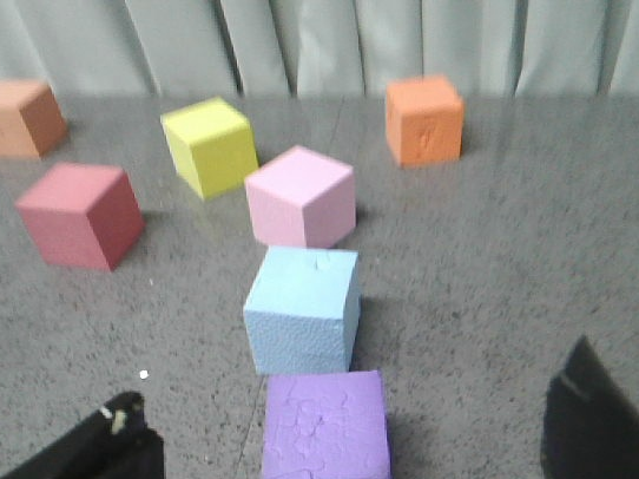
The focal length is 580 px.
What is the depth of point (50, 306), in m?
0.437
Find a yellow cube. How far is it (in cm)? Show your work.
Location: (210, 136)
Opposite edges: (198, 103), (227, 190)
Apparent size = sqrt((227 - 198)^2 + (190 - 103)^2) = 92 px
Real size: about 8.6 cm
Distance from the camera = focal length * real size / apparent size = 580 * 8.6 / 92 = 54.2 cm
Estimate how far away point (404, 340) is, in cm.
39.2
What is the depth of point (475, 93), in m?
0.661
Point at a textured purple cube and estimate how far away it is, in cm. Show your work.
Location: (324, 471)
Opposite edges: (263, 459), (388, 453)
Apparent size = sqrt((388 - 263)^2 + (459 - 453)^2) = 125 px
Real size: about 5.7 cm
Distance from the camera = focal length * real size / apparent size = 580 * 5.7 / 125 = 26.4 cm
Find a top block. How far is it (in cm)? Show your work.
Location: (425, 105)
Opposite edges: (424, 78), (428, 163)
Apparent size = sqrt((428 - 424)^2 + (163 - 78)^2) = 85 px
Real size: about 8.1 cm
Distance from the camera = focal length * real size / apparent size = 580 * 8.1 / 85 = 55.3 cm
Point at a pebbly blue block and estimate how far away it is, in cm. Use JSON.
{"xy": [301, 312], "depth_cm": 33.6}
